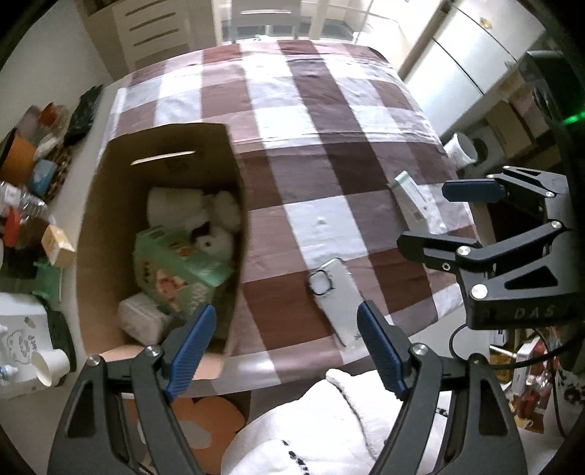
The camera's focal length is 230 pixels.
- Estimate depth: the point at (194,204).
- About 28.2 centimeters
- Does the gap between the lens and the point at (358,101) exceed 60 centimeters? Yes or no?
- No
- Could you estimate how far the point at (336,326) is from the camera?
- About 33.5 centimeters
